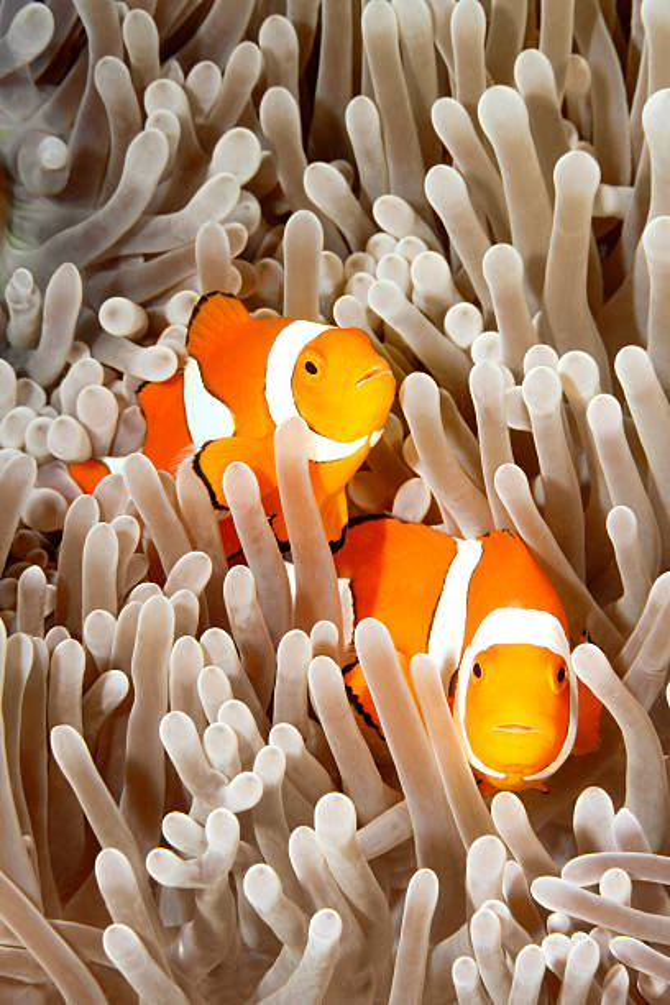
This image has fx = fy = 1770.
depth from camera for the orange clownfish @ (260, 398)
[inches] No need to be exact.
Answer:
Maybe 15 in.
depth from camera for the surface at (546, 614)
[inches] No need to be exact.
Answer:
Maybe 13 in.
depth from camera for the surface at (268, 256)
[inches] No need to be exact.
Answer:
Maybe 18 in.
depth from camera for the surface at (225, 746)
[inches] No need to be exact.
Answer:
Maybe 13 in.
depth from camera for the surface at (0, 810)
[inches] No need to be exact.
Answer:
Maybe 12 in.
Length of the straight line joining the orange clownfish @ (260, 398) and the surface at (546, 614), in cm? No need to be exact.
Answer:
It's about 8 cm.
